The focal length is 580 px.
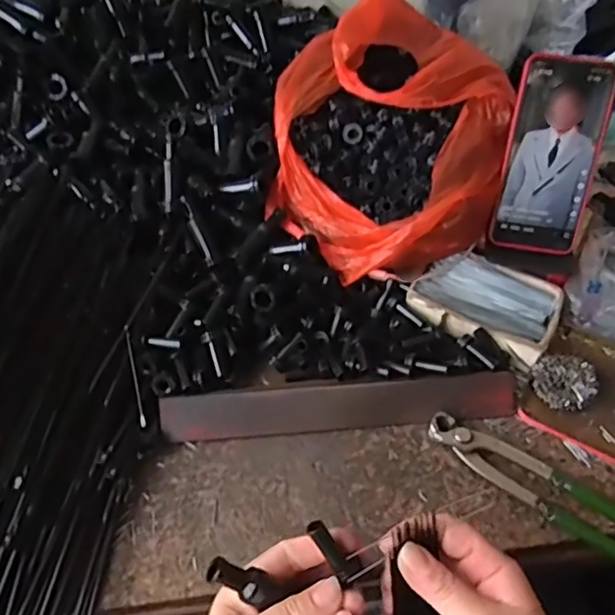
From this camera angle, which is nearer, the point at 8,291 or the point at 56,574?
the point at 56,574

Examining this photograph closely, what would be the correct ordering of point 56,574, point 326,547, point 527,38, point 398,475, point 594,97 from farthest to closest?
point 527,38 → point 594,97 → point 398,475 → point 56,574 → point 326,547

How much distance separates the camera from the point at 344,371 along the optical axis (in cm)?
49.0

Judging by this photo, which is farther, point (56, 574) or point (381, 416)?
point (381, 416)

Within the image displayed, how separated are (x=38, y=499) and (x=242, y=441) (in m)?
0.15

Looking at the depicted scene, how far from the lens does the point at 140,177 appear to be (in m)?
0.54

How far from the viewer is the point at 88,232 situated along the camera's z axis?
501mm

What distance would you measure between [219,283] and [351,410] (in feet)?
0.52

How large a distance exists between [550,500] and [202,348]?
0.30 m

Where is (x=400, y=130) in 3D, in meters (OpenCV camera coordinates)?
(0.087, -0.164, 0.541)

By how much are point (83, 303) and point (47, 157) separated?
0.17 metres

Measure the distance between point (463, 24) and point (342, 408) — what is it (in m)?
0.48

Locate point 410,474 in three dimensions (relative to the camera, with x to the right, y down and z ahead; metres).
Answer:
(0.080, 0.130, 0.447)

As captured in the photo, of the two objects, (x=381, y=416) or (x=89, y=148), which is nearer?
(x=381, y=416)

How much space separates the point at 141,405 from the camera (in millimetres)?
440

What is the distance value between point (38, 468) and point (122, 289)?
15.8cm

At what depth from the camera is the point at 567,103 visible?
0.49m

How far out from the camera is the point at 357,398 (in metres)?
0.48

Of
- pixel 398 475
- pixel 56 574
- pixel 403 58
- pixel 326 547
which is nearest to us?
pixel 326 547

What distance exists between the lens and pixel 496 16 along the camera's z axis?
682mm

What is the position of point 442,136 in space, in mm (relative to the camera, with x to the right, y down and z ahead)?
(123, -155, 531)

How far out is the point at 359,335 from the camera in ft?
1.66

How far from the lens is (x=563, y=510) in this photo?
16.90 inches
